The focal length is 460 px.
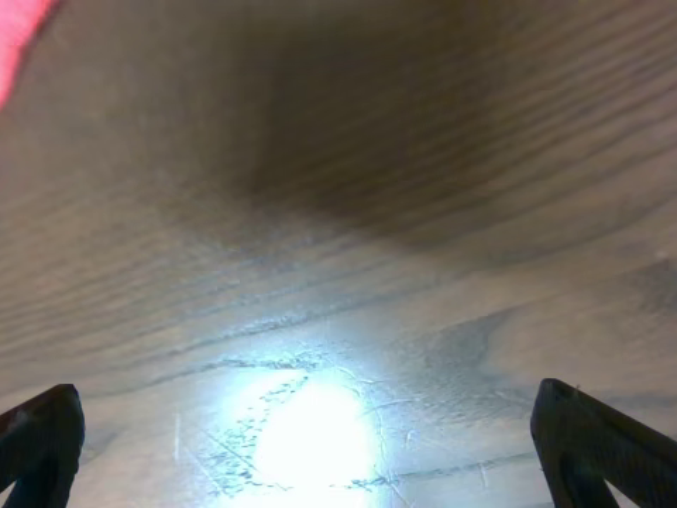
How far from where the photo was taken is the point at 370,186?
16.8cm

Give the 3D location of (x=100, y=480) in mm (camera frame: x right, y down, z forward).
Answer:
(-98, 94, 181)

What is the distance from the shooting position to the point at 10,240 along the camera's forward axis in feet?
0.57

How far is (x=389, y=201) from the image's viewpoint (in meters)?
0.17

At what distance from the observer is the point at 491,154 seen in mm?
165

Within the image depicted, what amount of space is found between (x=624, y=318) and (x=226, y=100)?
6.40 inches

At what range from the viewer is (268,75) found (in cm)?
16.5

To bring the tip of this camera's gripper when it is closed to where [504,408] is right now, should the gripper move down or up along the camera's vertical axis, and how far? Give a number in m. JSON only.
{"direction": "down", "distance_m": 0.022}

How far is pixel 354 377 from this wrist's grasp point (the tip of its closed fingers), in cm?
8.1

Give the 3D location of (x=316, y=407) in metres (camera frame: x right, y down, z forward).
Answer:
(-0.009, 0.059, 0.176)

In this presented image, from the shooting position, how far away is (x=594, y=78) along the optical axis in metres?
0.16

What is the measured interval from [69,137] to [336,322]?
0.12 m

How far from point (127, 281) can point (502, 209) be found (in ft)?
0.47

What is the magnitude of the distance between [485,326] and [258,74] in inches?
4.87

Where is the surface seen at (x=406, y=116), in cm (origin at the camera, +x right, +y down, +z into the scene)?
(2.4, -4.9, 16.5)

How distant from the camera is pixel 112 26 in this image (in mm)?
165

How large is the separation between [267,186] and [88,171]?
7.1 centimetres

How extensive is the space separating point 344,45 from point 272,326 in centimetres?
10.6

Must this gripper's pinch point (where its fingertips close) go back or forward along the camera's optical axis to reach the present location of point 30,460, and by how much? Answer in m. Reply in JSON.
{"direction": "back", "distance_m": 0.019}

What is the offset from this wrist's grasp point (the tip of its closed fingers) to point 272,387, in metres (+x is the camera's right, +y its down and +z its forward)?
(-0.018, 0.017, 0.081)

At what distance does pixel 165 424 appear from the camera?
178 mm

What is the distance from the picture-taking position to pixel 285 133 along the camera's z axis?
16.7 cm
